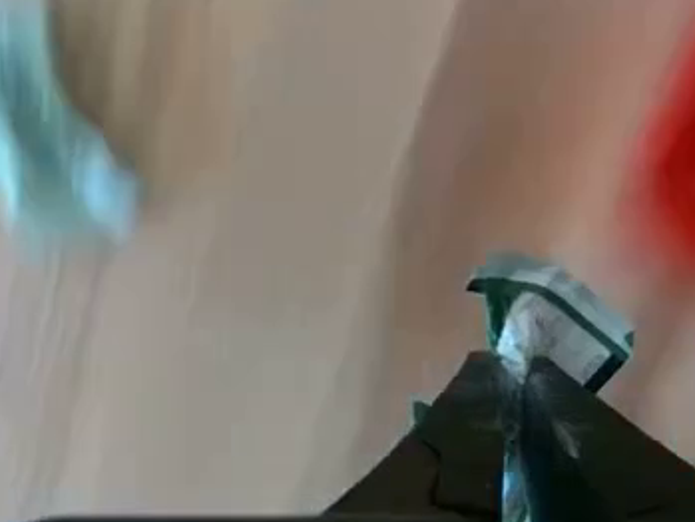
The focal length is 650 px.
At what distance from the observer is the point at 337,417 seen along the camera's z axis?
0.182m

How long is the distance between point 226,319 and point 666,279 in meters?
0.119

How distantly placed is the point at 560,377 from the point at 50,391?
0.500 ft

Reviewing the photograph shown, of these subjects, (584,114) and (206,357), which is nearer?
(584,114)

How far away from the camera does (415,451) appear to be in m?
0.071

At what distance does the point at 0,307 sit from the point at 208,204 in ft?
0.210

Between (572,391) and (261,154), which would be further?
(261,154)

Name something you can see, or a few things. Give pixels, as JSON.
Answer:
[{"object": "sachet", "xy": [558, 313]}]

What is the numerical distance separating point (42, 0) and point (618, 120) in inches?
5.80

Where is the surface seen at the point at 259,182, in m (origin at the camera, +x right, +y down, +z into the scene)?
(-0.022, -0.020, 0.175)

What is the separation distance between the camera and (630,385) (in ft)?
0.549

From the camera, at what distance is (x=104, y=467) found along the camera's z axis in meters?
0.194

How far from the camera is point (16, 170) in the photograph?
17.6 cm

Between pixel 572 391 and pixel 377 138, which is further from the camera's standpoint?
pixel 377 138

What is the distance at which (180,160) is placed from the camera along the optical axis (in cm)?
17.7

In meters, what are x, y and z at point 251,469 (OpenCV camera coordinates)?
(-0.026, 0.059, 0.188)

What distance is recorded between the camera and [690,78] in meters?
0.153

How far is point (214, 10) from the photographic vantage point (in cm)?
17.0
